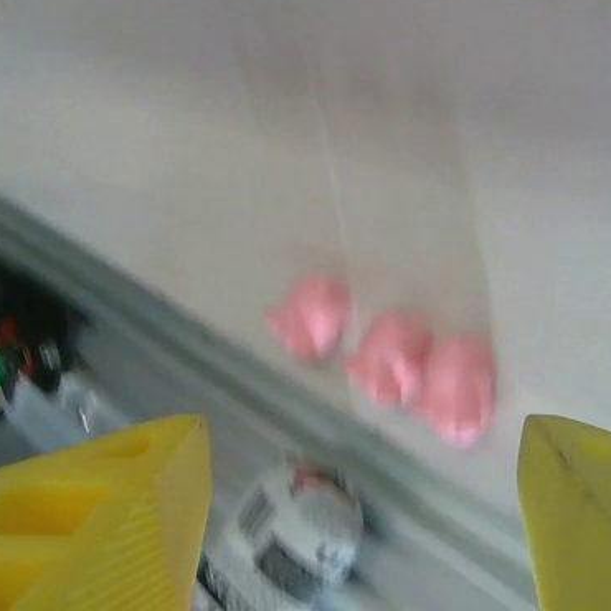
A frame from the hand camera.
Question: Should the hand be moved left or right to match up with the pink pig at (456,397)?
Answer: Right.

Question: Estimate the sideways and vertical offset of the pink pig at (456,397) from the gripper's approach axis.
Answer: Right 3.9 cm, then down 11.8 cm.

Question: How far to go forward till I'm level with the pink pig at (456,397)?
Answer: 14.0 cm.

